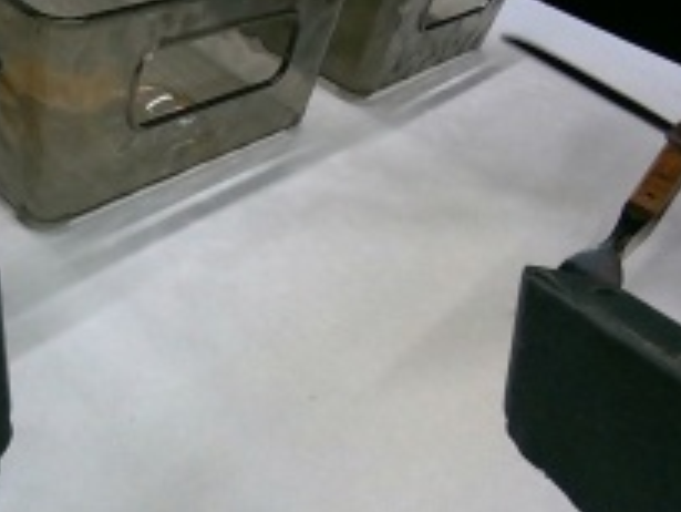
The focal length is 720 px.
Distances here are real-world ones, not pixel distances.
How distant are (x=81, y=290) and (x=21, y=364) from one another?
34 millimetres

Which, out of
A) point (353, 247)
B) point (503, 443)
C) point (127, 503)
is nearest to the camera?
point (127, 503)

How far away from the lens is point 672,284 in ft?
1.08

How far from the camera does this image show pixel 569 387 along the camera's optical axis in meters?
0.09

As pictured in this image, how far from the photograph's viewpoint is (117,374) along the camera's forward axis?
7.77 inches

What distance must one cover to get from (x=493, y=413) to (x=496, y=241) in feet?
0.31

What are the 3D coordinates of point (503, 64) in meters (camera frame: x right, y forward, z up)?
(0.095, 0.462, 0.116)

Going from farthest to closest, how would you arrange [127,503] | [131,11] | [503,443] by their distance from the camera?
[503,443] → [131,11] → [127,503]

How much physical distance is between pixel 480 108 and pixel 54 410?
0.29 metres

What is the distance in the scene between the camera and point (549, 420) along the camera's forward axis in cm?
9.7

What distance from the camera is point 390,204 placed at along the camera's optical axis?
309 millimetres

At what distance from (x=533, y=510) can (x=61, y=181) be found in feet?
0.56

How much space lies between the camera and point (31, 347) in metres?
0.19

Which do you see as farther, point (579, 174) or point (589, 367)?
point (579, 174)

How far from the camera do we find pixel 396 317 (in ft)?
0.84

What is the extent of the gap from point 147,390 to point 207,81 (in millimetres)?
177

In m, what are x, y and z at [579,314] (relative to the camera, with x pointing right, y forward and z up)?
(0.027, 0.091, -0.007)

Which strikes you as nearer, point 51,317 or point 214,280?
point 51,317

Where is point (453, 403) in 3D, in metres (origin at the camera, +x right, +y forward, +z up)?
(0.034, 0.234, -0.046)

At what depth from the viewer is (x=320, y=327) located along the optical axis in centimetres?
23.9

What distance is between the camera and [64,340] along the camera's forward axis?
19.9 centimetres

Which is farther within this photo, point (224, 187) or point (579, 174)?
point (579, 174)
